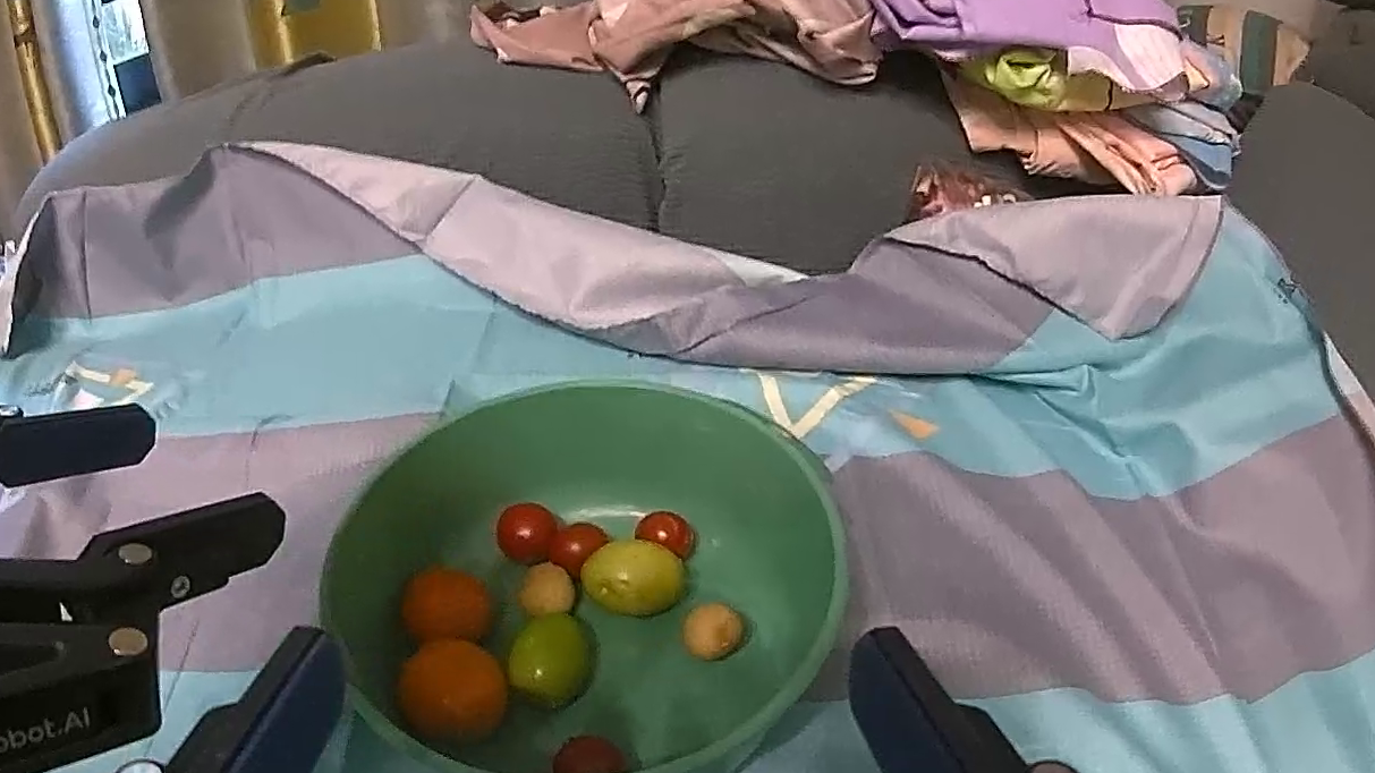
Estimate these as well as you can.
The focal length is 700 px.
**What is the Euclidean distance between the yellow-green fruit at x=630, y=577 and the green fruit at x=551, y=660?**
2.1 inches

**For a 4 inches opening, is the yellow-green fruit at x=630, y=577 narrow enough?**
yep

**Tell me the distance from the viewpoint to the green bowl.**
12.1 inches

